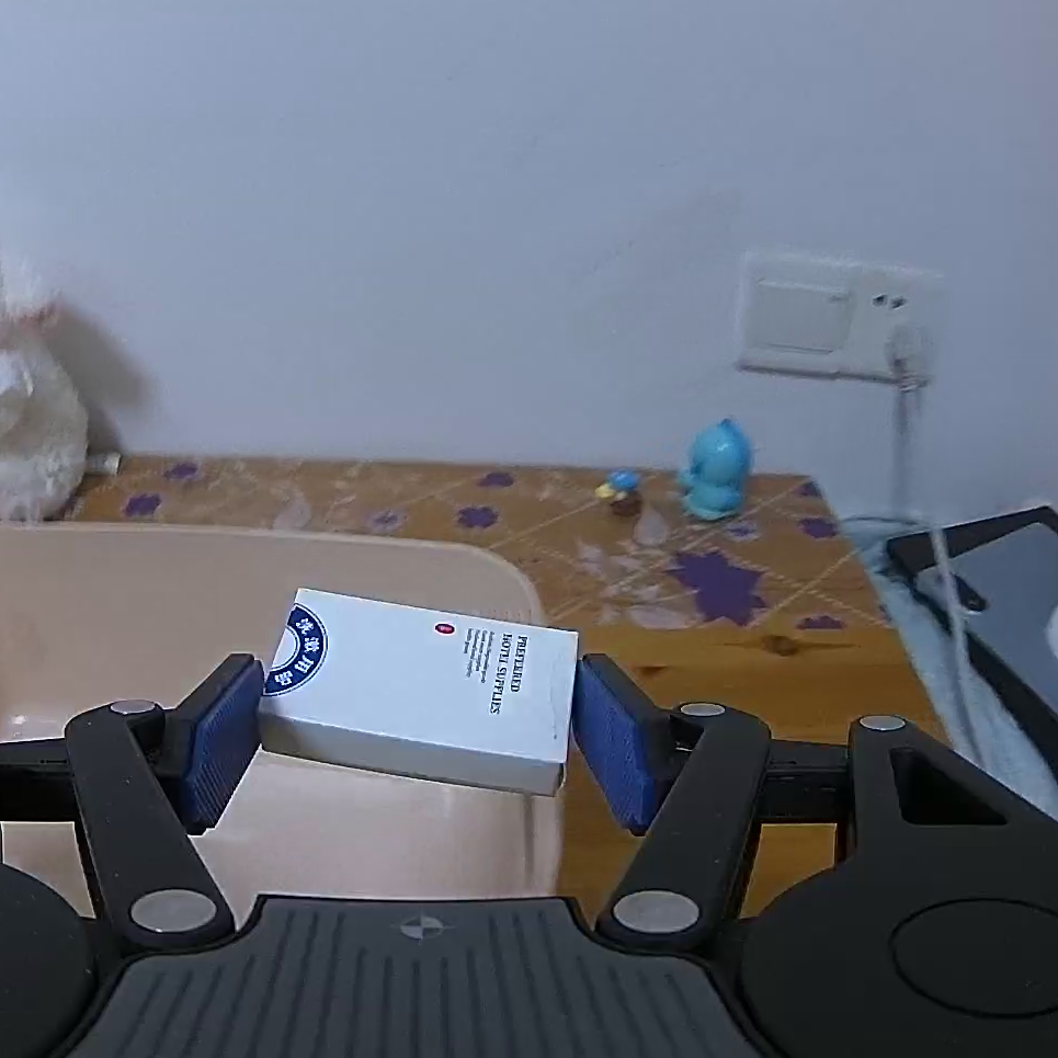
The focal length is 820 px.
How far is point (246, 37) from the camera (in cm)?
49.7
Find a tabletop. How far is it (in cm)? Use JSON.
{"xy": [701, 647], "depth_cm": 43.9}
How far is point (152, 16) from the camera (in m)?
0.49
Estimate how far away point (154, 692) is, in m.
0.37
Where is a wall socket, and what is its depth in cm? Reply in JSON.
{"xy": [838, 313], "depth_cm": 55.1}
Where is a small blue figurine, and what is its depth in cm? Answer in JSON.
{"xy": [717, 466], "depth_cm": 53.7}
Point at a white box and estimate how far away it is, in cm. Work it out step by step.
Position in the image: (427, 691)
Edge pixels: (405, 776), (432, 610)
Apparent span = √((432 − 405)² + (776 − 610)²) = 168 px
Physical span ≈ 2.9 cm
Depth = focal length × physical span / apparent span = 820 × 2.9 / 168 = 14.2 cm
